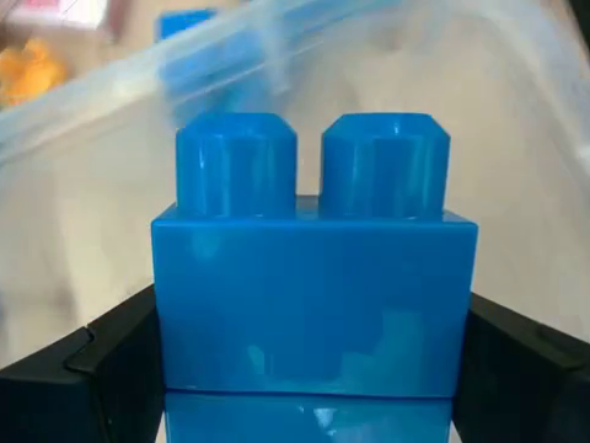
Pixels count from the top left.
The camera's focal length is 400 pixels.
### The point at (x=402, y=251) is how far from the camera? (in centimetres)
Around 7.7 cm.

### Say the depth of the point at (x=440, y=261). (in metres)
Around 0.077 m.

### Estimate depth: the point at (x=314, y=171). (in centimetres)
Around 23.1 cm.

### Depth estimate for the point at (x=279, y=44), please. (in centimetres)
Around 24.0 cm.

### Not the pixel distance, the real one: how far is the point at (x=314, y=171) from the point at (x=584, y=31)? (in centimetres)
Around 17.4 cm.

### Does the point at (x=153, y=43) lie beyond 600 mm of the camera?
No.

